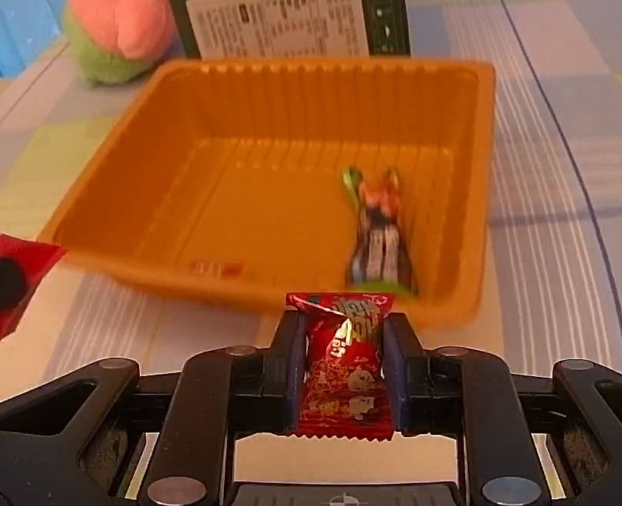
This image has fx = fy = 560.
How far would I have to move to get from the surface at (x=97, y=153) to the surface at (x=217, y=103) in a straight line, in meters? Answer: 0.113 m or so.
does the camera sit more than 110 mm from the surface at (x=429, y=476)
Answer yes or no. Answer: yes
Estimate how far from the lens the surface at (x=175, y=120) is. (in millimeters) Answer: Its depth is about 454 mm.
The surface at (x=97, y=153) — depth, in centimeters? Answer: It's roughly 39.3 cm from the lens.
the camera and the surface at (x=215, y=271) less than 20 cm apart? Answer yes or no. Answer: no
